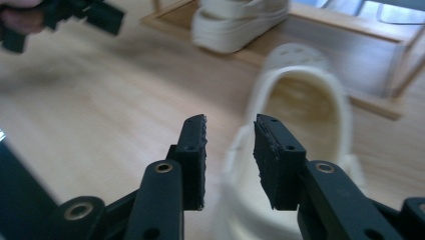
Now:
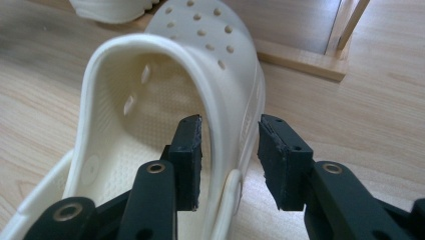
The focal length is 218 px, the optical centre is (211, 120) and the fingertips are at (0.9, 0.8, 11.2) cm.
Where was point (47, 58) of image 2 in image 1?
[167, 68]
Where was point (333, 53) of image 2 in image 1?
[389, 99]
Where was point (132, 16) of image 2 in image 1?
[234, 49]
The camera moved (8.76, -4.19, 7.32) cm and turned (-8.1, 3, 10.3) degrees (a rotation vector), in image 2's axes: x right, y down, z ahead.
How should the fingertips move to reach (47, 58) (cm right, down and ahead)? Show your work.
Same point in image 1: (167, 68)
Lens distortion: small
Corrected for the turn = (167, 68) rotated by (8.1, -3, -10.3) degrees = (141, 44)
Shift in x = 141 − 47 = 94 px
Pixels from centre = 141 − 211 = -70 px
Depth = (focal length × move right − pixels from centre × move ahead) / shift = (218 × 8.76 − (-70) × 7.32) / 94 = (1909.68 − (-512.4)) / 94 = 2422.08 / 94 = 25.8 cm
Right of the camera ≈ -19.6 cm
Down from the camera ≈ -7.4 cm
From the fingertips = (right, down, depth) − fingertips = (-19.6, -7.4, 25.8) − (0.9, 0.8, 11.2) = (-20.5, -8.2, 14.6) cm
Between the fingers? no
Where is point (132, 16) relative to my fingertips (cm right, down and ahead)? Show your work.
Same point in image 1: (234, 49)
Lens distortion: small
Corrected for the turn = (234, 49) rotated by (8.1, -3, -10.3) degrees = (207, 11)
Shift in x = 207 − 132 = 75 px
Pixels from centre = 207 − 211 = -4 px
Depth = (focal length × move right − pixels from centre × move ahead) / shift = (218 × 8.76 − (-4) × 7.32) / 75 = (1909.68 − (-29.28)) / 75 = 1938.96 / 75 = 25.9 cm
Right of the camera = (x − centre x) × depth / focal length = (132 − 211) × 25.9 / 218 = -9.4 cm
Down from the camera = (y − centre y) × depth / focal length = (16 − 120) × 25.9 / 218 = -12.4 cm
From the fingertips = (right, down, depth) − fingertips = (-9.4, -12.4, 25.9) − (0.9, 0.8, 11.2) = (-10.3, -13.2, 14.7) cm
Between the fingers? no
